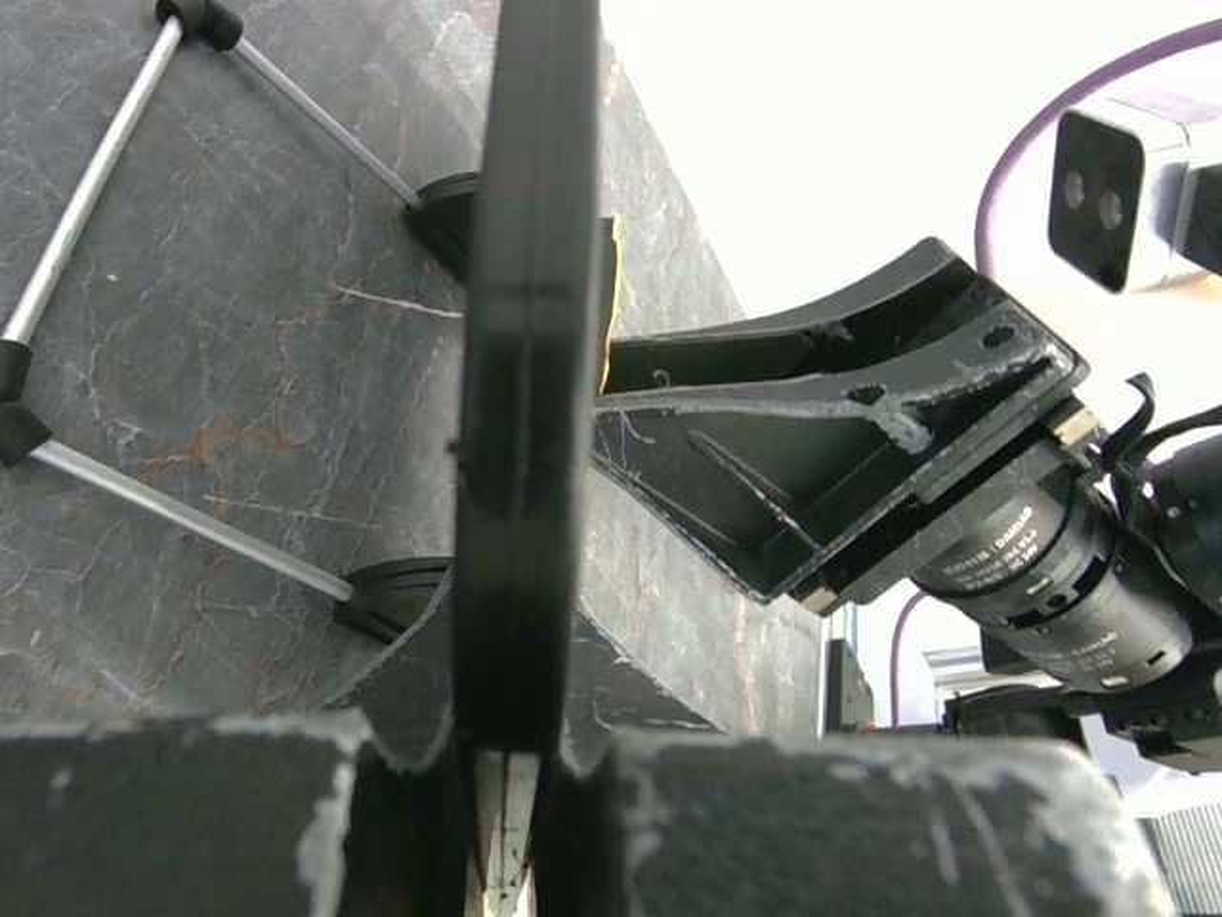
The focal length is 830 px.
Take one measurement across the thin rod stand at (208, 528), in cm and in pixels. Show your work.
Actual size ≈ 8.9 cm
Edges: (38, 447), (350, 597)
Apparent size = √((350 − 38)² + (597 − 447)²) = 346 px
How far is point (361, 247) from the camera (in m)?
0.28
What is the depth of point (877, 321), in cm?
24.2
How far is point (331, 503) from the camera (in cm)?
23.8
